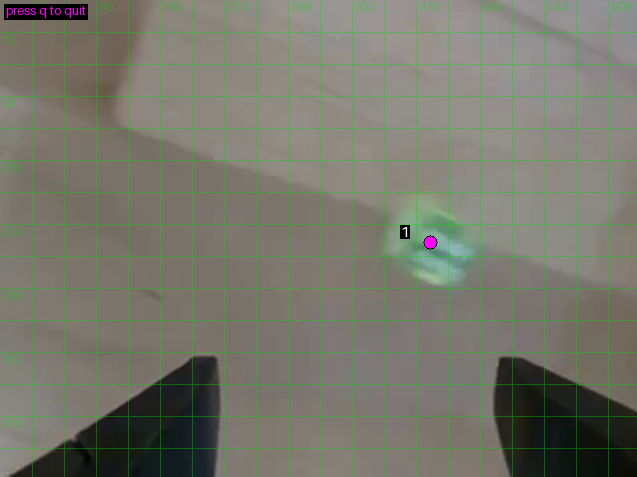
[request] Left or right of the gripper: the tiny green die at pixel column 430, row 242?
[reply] Right.
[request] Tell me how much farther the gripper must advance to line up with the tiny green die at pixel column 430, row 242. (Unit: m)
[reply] ~0.047 meters.
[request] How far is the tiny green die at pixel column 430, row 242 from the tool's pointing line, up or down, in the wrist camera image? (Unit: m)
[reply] 0.010 meters up.
